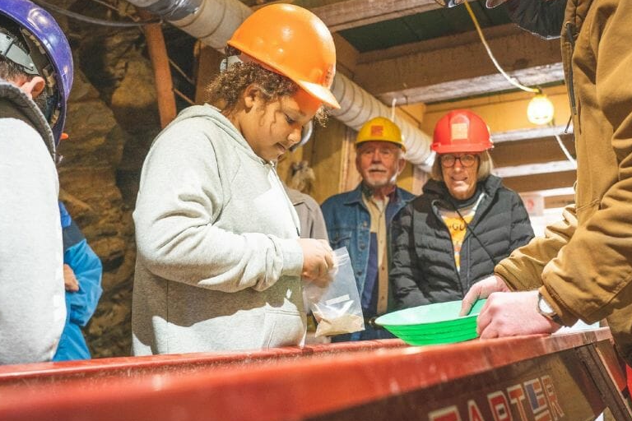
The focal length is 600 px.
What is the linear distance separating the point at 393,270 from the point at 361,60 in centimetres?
409

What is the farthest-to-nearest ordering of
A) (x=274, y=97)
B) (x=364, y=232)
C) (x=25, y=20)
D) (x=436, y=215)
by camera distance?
(x=364, y=232)
(x=436, y=215)
(x=274, y=97)
(x=25, y=20)

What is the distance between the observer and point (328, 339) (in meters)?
3.49

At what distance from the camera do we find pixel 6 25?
185cm

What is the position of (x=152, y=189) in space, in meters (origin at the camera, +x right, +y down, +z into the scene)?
(-0.49, -0.06, 1.81)

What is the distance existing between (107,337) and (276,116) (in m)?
3.94

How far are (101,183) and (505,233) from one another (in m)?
3.64

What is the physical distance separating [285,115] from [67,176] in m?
3.90

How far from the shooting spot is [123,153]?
18.7 feet

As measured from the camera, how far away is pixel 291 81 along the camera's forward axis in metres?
2.23

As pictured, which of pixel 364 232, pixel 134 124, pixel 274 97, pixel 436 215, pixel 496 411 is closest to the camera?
pixel 496 411

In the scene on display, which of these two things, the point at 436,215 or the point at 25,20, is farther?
the point at 436,215

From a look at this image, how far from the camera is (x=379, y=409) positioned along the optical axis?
0.81 meters

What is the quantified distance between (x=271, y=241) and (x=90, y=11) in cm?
453

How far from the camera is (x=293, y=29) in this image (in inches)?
91.1

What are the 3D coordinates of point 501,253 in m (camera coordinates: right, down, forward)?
(1.18, 0.28, 3.82)

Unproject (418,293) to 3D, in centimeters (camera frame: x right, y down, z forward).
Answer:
(66, 53, 387)

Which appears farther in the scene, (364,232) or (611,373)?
(364,232)

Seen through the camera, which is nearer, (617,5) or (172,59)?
(617,5)

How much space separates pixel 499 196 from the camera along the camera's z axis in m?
4.06

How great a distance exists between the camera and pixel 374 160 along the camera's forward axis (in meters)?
5.01

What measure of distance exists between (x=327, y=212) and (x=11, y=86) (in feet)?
12.4

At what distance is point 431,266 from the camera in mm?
3906
